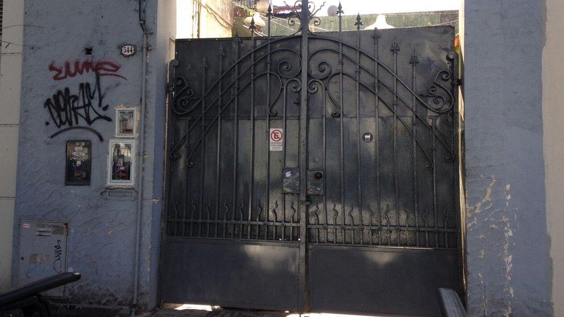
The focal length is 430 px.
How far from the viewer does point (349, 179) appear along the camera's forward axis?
452cm

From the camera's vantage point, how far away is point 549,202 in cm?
382

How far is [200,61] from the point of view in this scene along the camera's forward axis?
4.89 metres

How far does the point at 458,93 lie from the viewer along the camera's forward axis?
4.39 metres

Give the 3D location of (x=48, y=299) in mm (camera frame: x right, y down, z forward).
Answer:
(-2536, 1540, 4660)

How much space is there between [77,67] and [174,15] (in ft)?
4.07

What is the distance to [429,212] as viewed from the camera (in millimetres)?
4332

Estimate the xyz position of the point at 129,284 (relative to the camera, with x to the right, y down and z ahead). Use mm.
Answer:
(-1629, 1343, 4566)

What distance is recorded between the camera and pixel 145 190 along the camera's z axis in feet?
15.1

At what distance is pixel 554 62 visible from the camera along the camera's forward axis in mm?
3889

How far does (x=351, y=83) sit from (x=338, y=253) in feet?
5.91

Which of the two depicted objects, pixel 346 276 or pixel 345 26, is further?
pixel 345 26

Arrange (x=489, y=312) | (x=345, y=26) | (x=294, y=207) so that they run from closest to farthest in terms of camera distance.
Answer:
(x=489, y=312)
(x=294, y=207)
(x=345, y=26)

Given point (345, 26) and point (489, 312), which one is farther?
point (345, 26)

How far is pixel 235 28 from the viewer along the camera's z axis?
7.69 m

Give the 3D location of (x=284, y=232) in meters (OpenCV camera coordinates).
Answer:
(0.02, 0.80, 4.57)

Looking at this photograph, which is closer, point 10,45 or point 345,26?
point 10,45

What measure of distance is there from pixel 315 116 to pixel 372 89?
0.66 metres

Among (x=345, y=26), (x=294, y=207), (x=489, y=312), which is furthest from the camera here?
(x=345, y=26)

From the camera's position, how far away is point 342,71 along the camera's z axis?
4.59 metres

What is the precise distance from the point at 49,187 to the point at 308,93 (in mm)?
3043

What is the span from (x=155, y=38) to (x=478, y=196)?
366cm

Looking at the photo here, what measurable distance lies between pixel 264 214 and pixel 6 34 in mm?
3630
